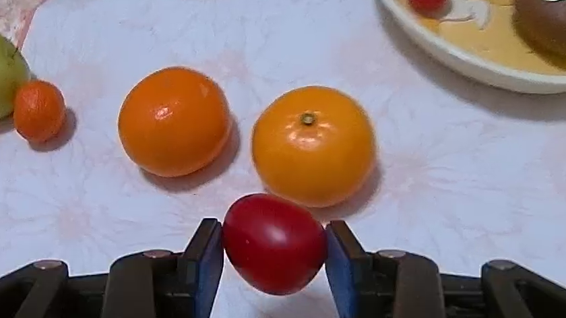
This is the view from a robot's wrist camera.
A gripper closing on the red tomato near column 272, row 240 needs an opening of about 2.9 centimeters.
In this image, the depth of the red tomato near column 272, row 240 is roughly 12.9 centimeters.
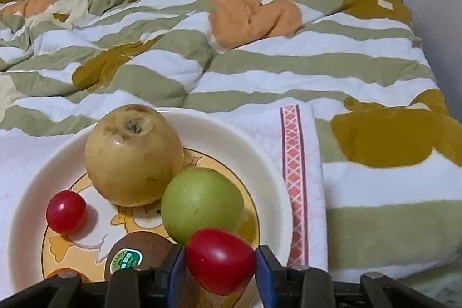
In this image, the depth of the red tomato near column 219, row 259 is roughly 12.9 centimeters.
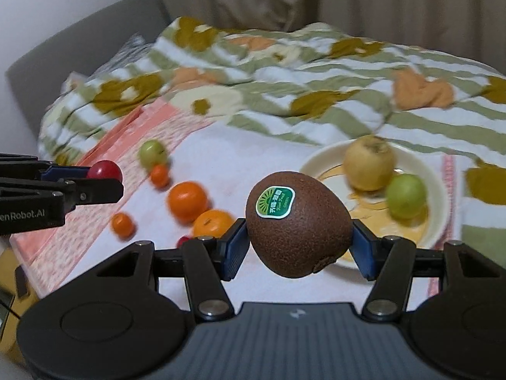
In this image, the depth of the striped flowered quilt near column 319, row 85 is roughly 95.6 centimeters.
